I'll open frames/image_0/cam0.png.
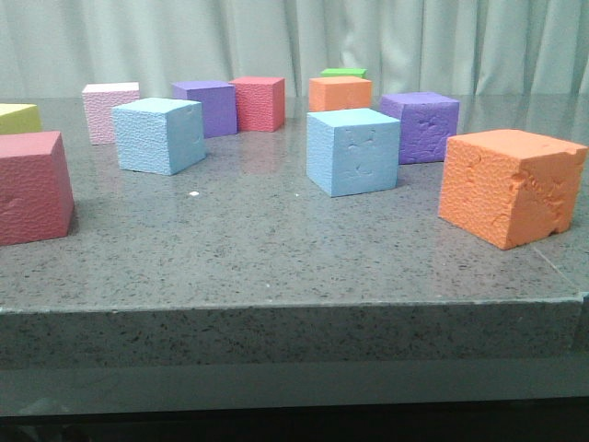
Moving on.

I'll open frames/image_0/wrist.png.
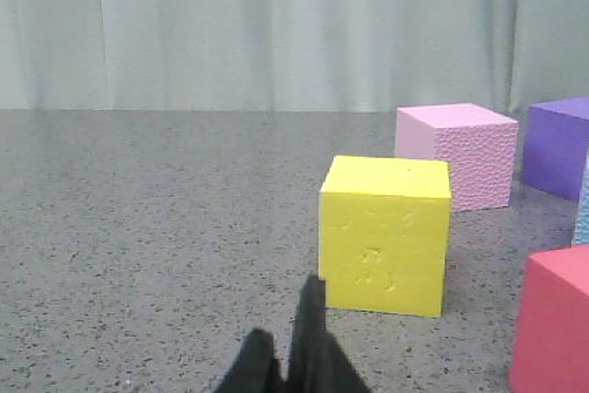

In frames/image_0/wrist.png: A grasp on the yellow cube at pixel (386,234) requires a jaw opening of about 6 centimetres.
